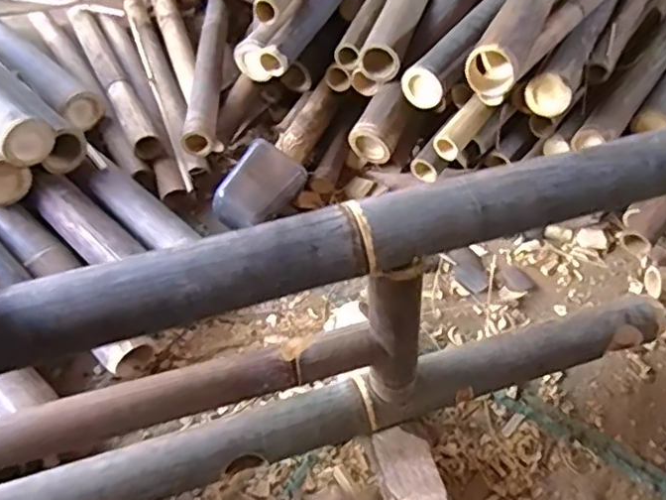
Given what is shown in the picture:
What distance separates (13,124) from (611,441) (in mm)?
941

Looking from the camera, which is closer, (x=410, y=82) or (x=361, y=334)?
(x=361, y=334)

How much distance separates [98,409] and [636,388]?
71.6 cm

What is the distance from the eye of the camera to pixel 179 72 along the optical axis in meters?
1.325

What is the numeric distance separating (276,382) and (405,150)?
23.01 inches

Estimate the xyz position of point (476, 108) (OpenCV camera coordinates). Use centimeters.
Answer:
(23.6, -23.2, 98.4)

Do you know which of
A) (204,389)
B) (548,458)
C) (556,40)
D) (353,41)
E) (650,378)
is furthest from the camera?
(353,41)

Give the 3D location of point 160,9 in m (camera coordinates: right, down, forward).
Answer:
(-0.395, -0.553, 1.401)

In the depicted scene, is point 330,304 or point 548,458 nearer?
point 548,458

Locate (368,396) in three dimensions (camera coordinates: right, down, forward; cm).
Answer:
(4.3, 17.4, 73.3)

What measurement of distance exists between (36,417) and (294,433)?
10.56 inches

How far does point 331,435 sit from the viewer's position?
73.4cm

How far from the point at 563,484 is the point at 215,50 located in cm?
104.1

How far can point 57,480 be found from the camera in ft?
2.230

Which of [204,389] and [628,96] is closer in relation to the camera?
[204,389]

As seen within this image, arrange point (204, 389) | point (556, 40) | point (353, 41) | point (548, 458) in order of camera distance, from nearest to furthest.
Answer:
1. point (204, 389)
2. point (548, 458)
3. point (556, 40)
4. point (353, 41)

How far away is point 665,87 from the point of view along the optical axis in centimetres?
112.2

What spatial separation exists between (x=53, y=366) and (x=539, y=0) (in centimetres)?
87.3

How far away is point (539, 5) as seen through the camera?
0.890 meters

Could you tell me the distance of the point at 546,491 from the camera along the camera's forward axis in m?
0.772

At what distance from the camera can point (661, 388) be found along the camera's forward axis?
0.868m

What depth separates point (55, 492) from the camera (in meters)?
0.669

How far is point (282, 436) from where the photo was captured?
0.711 metres
